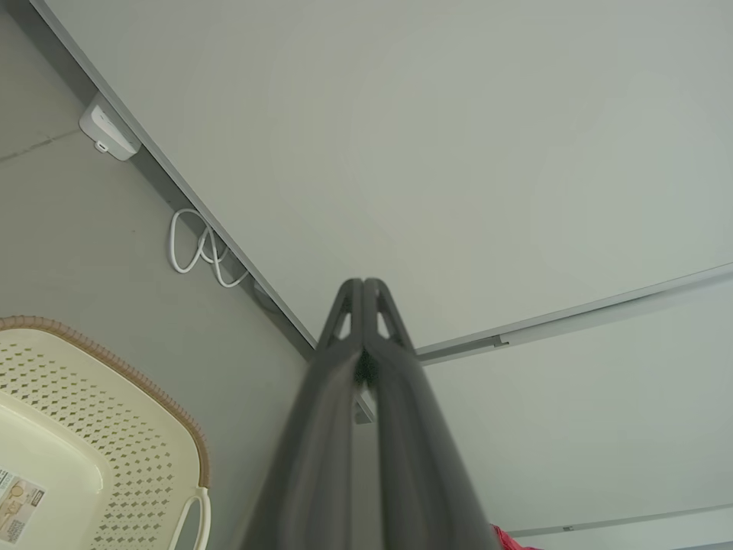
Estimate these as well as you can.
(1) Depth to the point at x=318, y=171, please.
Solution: The point at x=318, y=171 sits 65.5 cm from the camera.
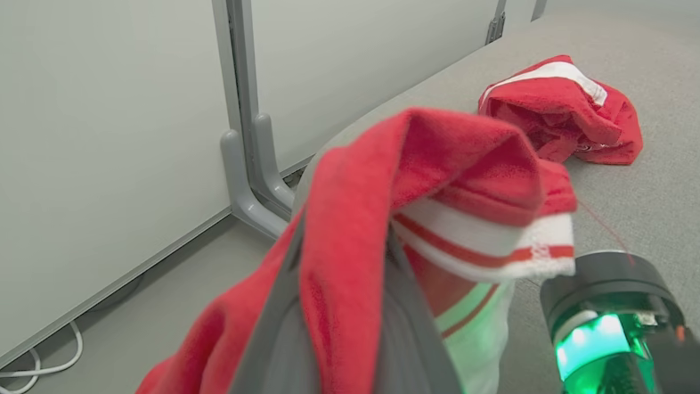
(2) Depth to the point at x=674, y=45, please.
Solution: The point at x=674, y=45 sits 81.9 cm from the camera.
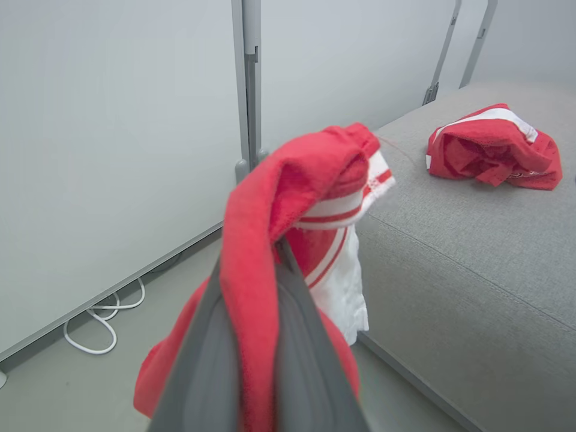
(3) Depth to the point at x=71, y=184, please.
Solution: The point at x=71, y=184 sits 48.2 cm from the camera.
